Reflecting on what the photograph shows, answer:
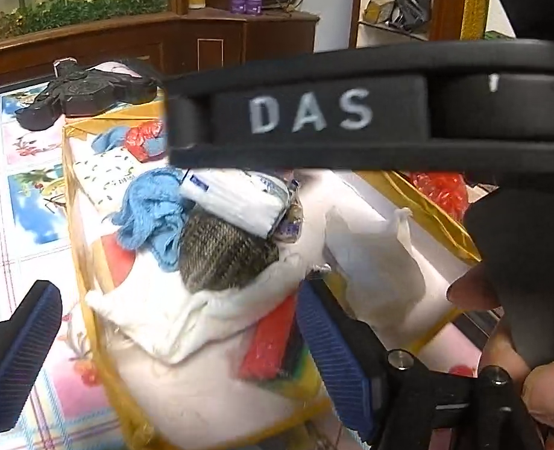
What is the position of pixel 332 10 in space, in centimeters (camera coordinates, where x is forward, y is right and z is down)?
(137.2, 28.1, -87.0)

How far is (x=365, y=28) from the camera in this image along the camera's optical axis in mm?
1083

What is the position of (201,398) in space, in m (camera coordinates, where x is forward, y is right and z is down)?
(0.174, -0.034, 0.090)

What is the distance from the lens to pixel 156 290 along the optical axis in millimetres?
198

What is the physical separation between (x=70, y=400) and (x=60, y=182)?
0.724 feet

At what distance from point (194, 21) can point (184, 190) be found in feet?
4.230

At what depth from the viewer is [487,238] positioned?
111 millimetres

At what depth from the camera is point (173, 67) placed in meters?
1.312

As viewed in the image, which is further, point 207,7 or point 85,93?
point 207,7

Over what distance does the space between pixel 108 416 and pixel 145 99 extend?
16.29 inches

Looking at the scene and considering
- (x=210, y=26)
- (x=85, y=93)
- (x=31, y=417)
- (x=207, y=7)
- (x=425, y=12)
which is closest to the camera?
(x=31, y=417)

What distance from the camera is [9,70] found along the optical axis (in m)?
0.899

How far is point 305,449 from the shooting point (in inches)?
6.54

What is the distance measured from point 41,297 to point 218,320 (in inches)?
4.13

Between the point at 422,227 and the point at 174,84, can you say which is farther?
the point at 422,227

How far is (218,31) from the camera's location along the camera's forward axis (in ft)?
4.101

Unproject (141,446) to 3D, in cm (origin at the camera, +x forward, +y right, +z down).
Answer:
(11.9, -4.5, 8.7)

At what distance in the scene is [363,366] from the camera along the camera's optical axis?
0.084 meters

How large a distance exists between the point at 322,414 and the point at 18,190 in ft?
1.022

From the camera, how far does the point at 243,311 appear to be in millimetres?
185

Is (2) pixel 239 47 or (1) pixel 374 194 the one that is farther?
(2) pixel 239 47

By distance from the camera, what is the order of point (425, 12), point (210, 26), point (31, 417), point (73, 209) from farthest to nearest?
point (210, 26), point (425, 12), point (73, 209), point (31, 417)

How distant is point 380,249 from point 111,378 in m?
0.168
